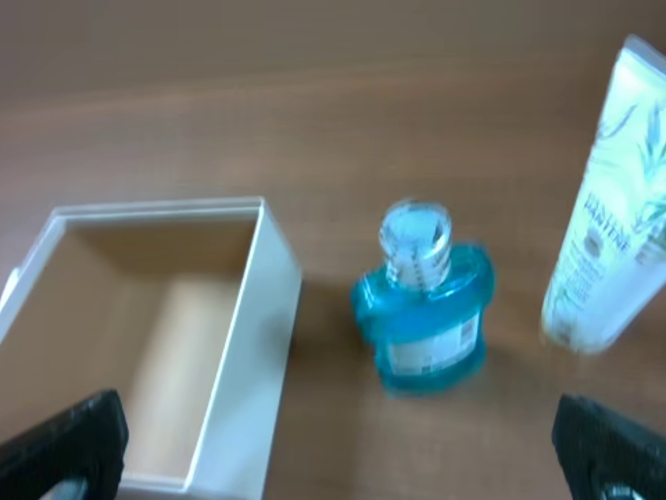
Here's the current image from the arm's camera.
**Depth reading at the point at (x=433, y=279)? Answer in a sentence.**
Its depth is about 20.7 centimeters.

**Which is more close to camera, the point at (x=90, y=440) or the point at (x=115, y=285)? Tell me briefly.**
The point at (x=90, y=440).

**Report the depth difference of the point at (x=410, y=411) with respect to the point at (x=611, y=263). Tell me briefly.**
By about 10.6 centimeters.

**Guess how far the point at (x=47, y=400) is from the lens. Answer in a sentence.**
That's 35.7 centimeters.

